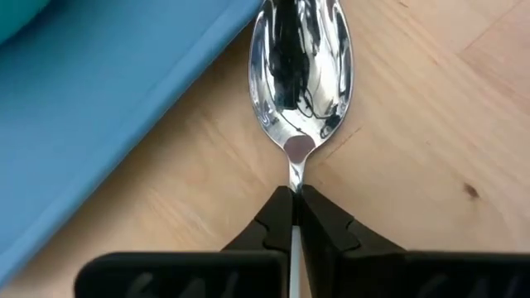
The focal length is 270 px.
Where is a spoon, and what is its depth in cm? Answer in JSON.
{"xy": [300, 67], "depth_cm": 10.0}
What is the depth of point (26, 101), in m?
0.133
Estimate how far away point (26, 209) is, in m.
0.128
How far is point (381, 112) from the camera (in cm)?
10.7
